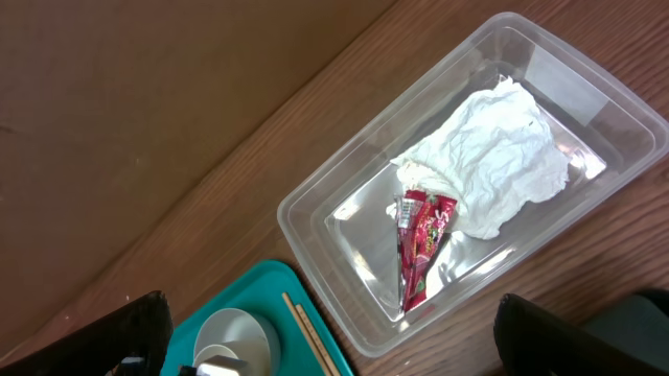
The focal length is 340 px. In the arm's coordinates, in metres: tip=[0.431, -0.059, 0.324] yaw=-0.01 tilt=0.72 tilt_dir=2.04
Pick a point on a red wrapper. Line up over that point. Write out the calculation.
Red wrapper: pixel (425, 210)
Going straight down, the gripper lands at: (439, 269)
Offset right in the picture ≈ -0.006 m
Offset up in the picture ≈ 0.063 m
Picture right, in the arm's axes = (cos(yaw), sin(yaw)) = (cos(-0.01), sin(-0.01)) = (1.000, -0.010)
Picture up, in the arm's axes = (-sin(yaw), cos(yaw)) = (0.010, 1.000)
Move = offset right * picture right + offset up * picture up = -0.006 * (1.000, -0.010) + 0.063 * (0.010, 1.000) = (-0.005, 0.063) m
Target = tip + move = (0.431, -0.059) + (-0.005, 0.063) = (0.426, 0.004) m
Distance to move = sqrt((-0.005)^2 + 0.063^2) = 0.063 m
Lined up before the move (within 0.02 m)? 0.063 >= 0.02, so no
